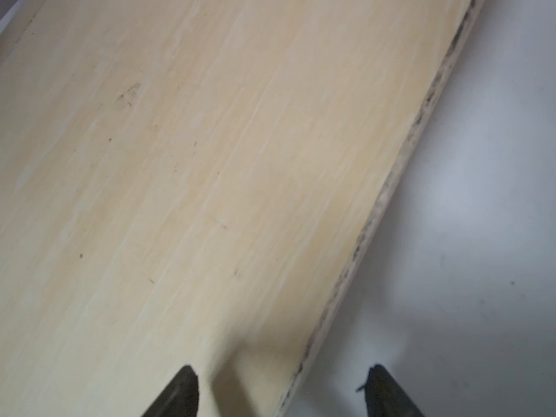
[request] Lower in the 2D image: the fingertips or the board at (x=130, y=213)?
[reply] The fingertips
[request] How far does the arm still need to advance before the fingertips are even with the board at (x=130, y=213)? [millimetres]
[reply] 56 mm
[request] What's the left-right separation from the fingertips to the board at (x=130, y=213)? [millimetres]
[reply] Left by 71 mm
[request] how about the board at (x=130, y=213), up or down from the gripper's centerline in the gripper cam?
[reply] Up
